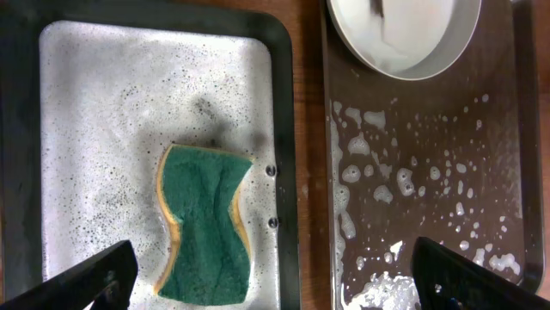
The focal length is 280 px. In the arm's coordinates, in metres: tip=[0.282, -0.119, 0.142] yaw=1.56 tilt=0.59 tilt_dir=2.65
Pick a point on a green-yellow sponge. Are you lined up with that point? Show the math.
Green-yellow sponge: pixel (206, 224)
Going straight down, the gripper lands at: (226, 208)
Gap right in the picture ~ -0.014 m
Gap up in the picture ~ -0.011 m
Picture right, in the arm's axes = (cos(yaw), sin(yaw)) = (cos(1.56), sin(1.56)) = (0.011, 1.000)
Picture up, in the arm's axes = (-sin(yaw), cos(yaw)) = (-1.000, 0.011)
Move = gap right * picture right + gap up * picture up = -0.014 * (0.011, 1.000) + (-0.011) * (-1.000, 0.011) = (0.011, -0.014) m
Target = tip + move = (0.282, -0.119) + (0.011, -0.014) = (0.293, -0.133) m
Length of the move = sqrt(0.011**2 + (-0.014)**2) = 0.018 m
Lined up (within 0.02 m)? 0.018 < 0.02, so yes
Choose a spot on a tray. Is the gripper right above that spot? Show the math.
Tray: pixel (430, 173)
Going straight down, the gripper lands at: (226, 208)
Gap right in the picture ~ 0.232 m
Gap up in the picture ~ 0.030 m
Picture right, in the arm's axes = (cos(yaw), sin(yaw)) = (cos(1.56), sin(1.56)) = (0.011, 1.000)
Picture up, in the arm's axes = (-sin(yaw), cos(yaw)) = (-1.000, 0.011)
Move = gap right * picture right + gap up * picture up = 0.232 * (0.011, 1.000) + 0.030 * (-1.000, 0.011) = (-0.027, 0.232) m
Target = tip + move = (0.282, -0.119) + (-0.027, 0.232) = (0.255, 0.113) m
Length of the move = sqrt((-0.027)**2 + 0.232**2) = 0.234 m
Lined up (within 0.02 m)? 0.234 >= 0.02, so no
